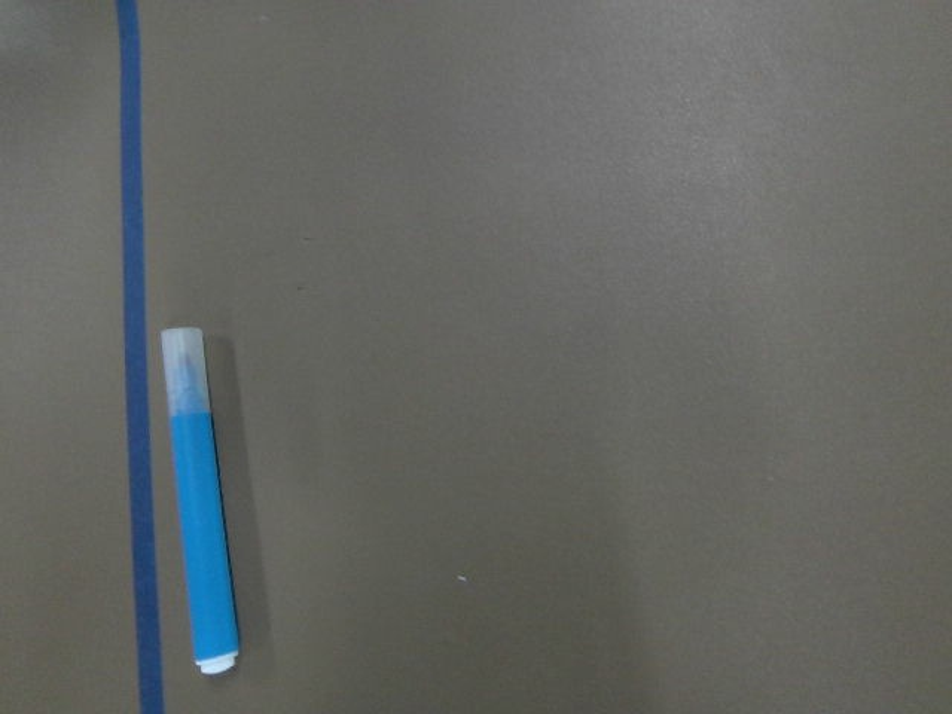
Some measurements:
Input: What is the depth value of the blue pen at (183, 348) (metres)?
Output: 0.275 metres or so.
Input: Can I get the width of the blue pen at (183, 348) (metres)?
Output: 0.016 metres or so.
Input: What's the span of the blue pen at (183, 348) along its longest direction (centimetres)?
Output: Estimated 13.3 centimetres.
